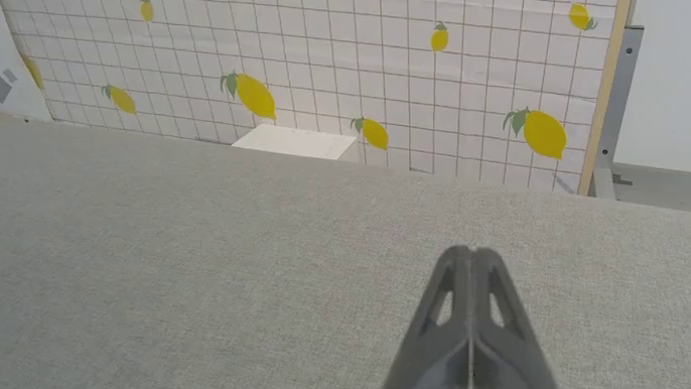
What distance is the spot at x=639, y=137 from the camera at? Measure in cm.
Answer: roughly 98 cm
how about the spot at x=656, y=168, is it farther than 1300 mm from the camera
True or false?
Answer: false
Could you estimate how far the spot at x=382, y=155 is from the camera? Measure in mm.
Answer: roughly 1046 mm
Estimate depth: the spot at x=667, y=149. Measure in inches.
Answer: roughly 38 in
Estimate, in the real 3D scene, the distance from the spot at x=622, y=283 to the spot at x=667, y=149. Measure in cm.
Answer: roughly 86 cm
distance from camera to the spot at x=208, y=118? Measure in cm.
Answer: roughly 119 cm
